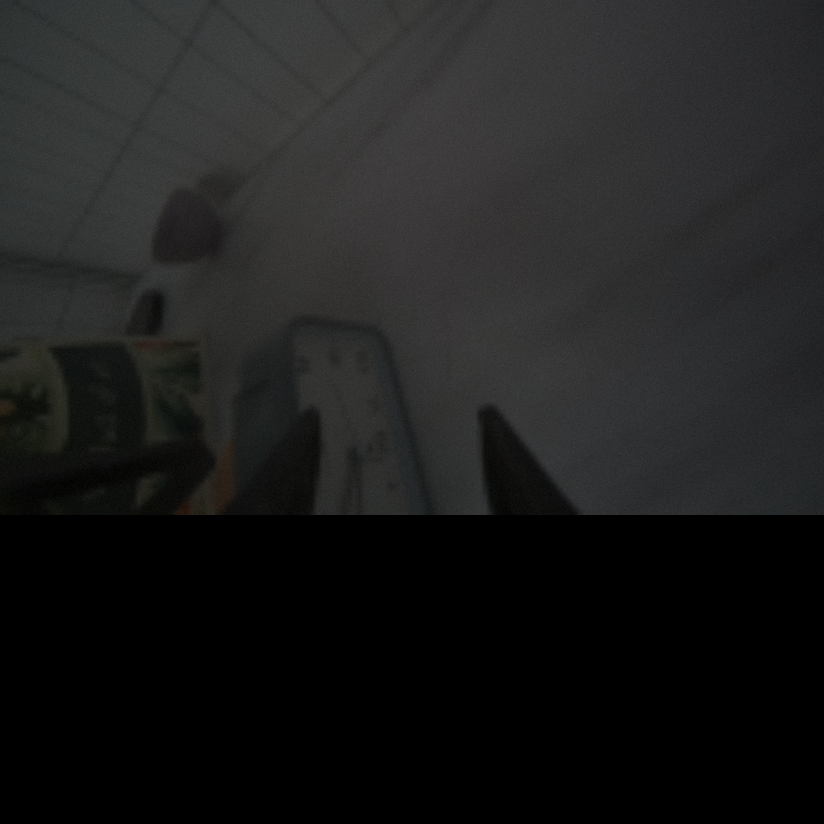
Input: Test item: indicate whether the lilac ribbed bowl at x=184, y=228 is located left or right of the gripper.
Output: left
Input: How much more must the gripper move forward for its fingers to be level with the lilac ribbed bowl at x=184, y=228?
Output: around 31.5 cm
